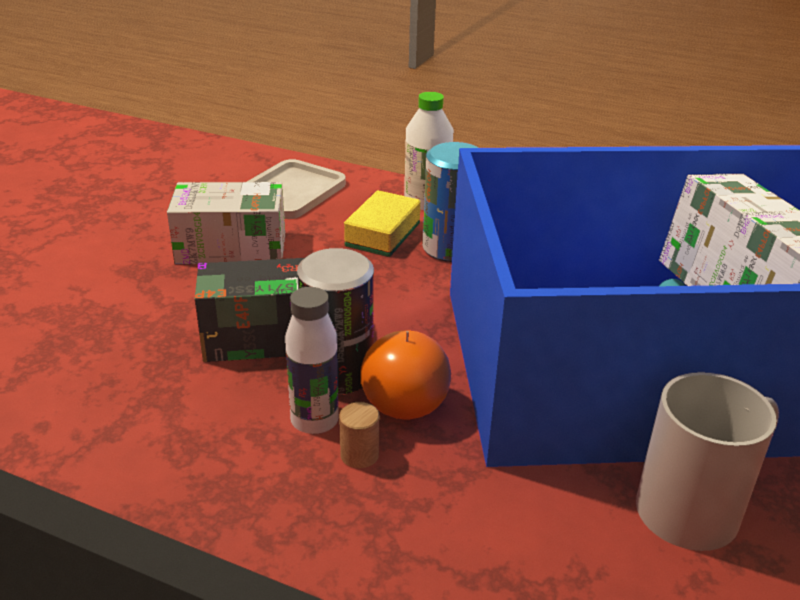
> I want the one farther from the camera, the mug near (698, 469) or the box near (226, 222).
The box.
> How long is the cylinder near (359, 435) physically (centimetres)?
5.3 cm.
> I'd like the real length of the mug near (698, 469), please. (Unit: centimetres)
13.2 cm.
